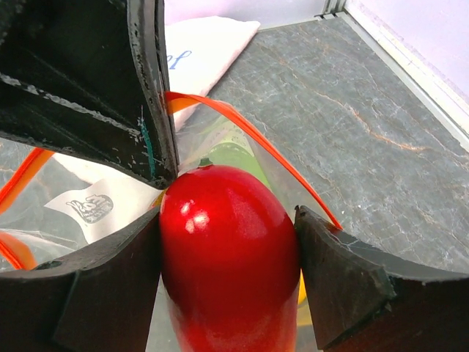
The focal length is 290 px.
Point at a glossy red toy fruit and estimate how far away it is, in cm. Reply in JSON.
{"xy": [230, 243], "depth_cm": 10.6}
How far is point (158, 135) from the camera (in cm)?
11.1
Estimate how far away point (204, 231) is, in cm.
10.8
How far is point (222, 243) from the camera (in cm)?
10.6
